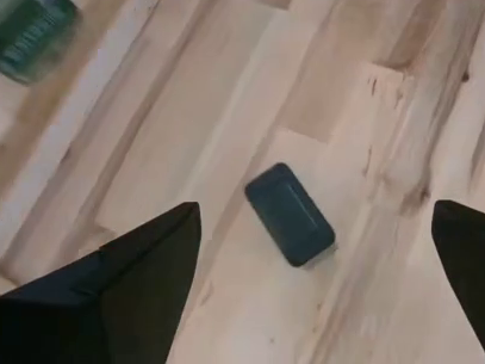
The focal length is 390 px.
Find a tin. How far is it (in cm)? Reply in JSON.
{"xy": [288, 213], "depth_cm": 23.3}
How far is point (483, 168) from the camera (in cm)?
28.9
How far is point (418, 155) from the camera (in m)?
0.302
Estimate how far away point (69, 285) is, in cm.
6.1
